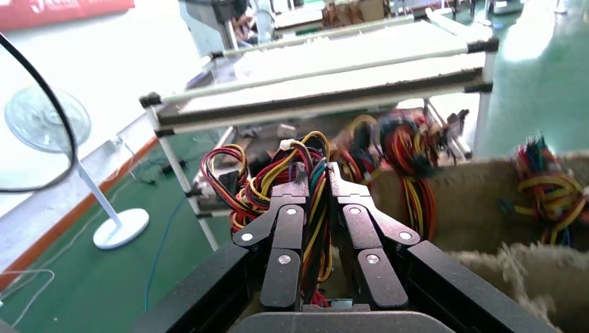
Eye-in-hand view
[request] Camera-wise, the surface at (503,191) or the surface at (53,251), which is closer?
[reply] surface at (503,191)
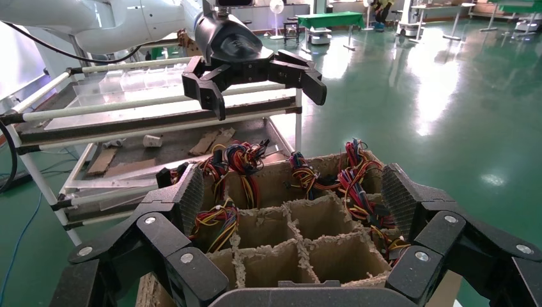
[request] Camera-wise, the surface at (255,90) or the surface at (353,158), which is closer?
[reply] surface at (353,158)
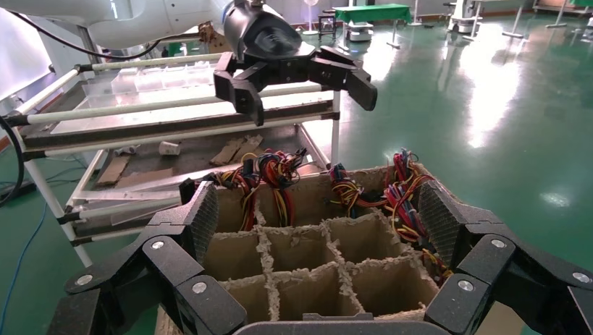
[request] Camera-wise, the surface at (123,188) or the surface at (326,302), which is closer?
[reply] surface at (326,302)
